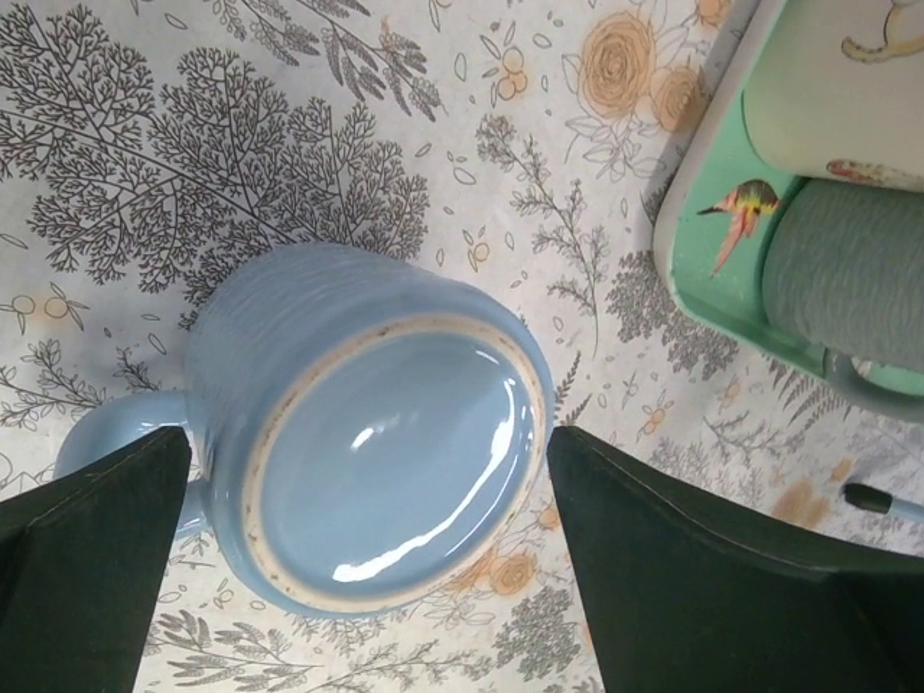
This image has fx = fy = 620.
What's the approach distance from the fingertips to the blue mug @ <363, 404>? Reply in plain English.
The forward distance from the fingertips along the gripper's pointing direction to the blue mug @ <363, 404> is 0.7 centimeters.
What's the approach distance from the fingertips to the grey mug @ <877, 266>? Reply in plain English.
The forward distance from the fingertips along the gripper's pointing direction to the grey mug @ <877, 266> is 12.8 centimeters.
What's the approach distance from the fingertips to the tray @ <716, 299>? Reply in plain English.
The forward distance from the fingertips along the gripper's pointing direction to the tray is 14.8 centimeters.
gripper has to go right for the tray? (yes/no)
Yes
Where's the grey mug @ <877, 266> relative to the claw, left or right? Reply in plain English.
Relative to my fingers, the grey mug @ <877, 266> is on my right.
